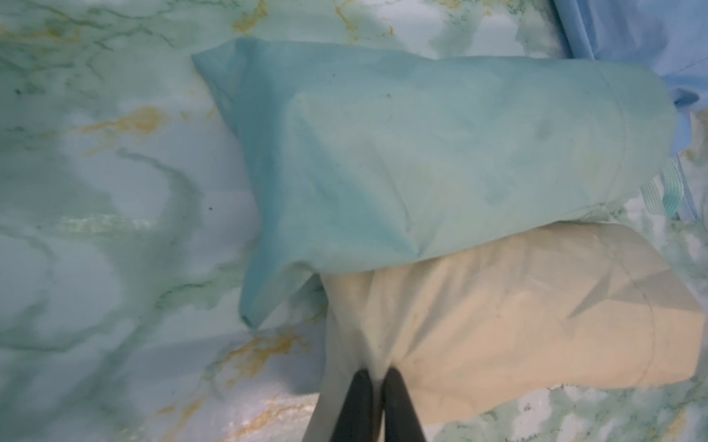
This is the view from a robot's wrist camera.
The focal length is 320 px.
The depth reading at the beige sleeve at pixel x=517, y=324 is 109 mm.
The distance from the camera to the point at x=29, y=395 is 97 mm.
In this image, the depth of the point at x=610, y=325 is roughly 120 mm.
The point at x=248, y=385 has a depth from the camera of 119 mm.
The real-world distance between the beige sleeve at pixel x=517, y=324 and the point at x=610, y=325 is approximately 44 mm.
